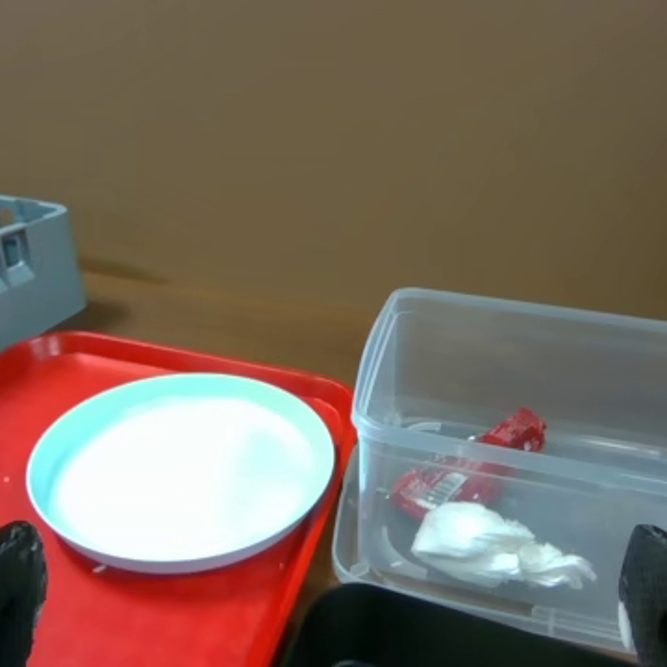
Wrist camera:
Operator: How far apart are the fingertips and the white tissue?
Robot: 22.4 centimeters in a straight line.
